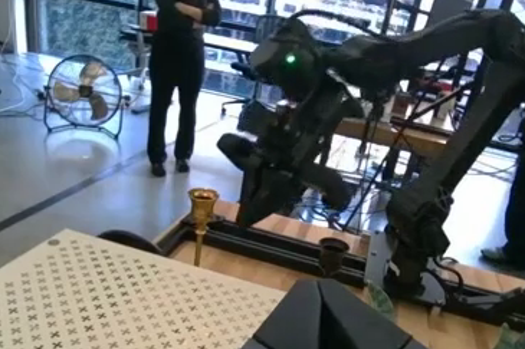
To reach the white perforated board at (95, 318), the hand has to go left.
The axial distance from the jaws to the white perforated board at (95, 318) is 8.1 inches.
